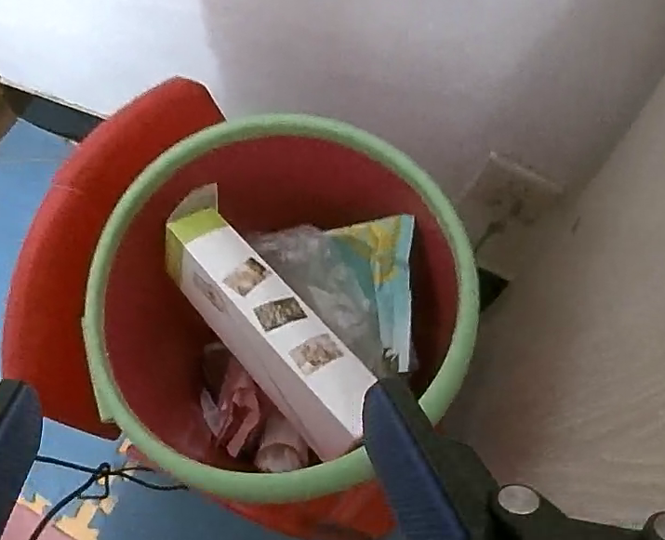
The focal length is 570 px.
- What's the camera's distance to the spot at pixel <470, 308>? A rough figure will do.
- 12 inches.
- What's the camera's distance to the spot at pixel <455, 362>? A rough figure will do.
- 12 inches.
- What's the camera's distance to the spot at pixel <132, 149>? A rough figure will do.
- 15 inches.
